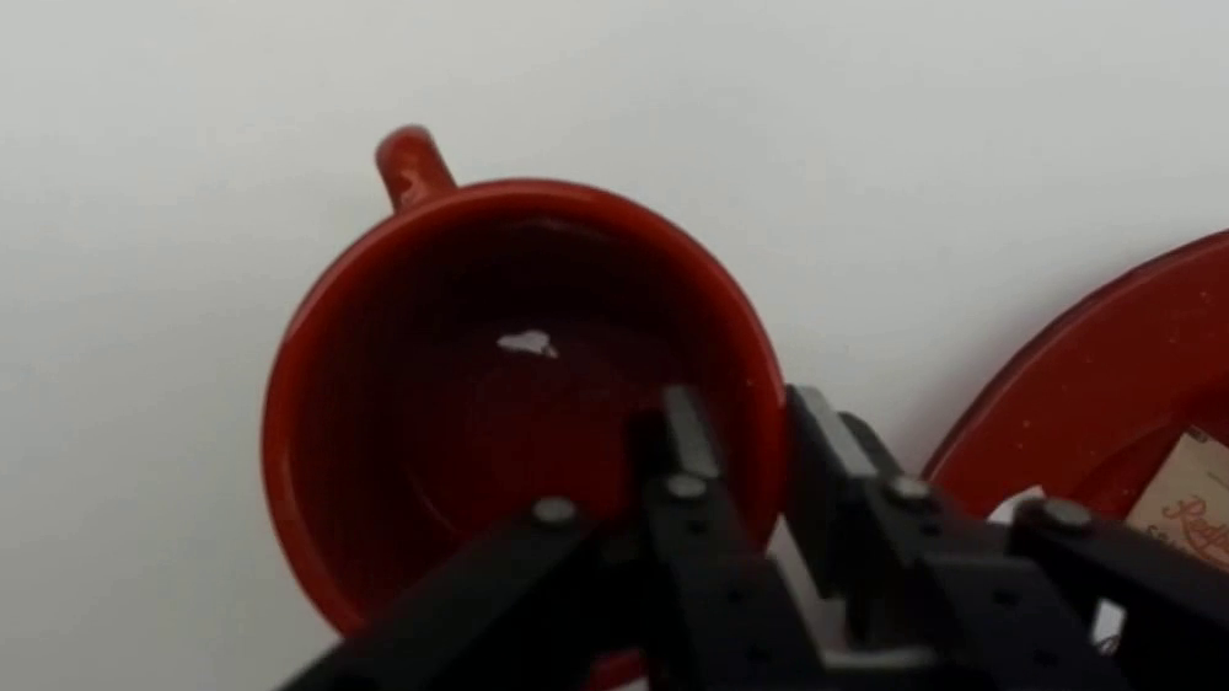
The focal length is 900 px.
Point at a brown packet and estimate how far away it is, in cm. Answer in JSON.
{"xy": [1212, 508], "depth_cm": 22.5}
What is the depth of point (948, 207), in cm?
23.6
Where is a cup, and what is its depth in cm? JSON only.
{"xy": [502, 323], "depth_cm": 23.5}
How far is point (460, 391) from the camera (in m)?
0.235
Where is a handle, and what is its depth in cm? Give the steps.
Position in the image: (408, 160)
Edges: (382, 179), (438, 153)
Apparent size = √((438 − 382)² + (179 − 153)²) = 62 px
Real size ≈ 1.2 cm
Distance = focal length × real size ÷ apparent size = 900 × 1.2 ÷ 62 = 17.4 cm
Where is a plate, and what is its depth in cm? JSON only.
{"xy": [1168, 354], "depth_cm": 21.5}
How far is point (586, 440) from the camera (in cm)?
23.4
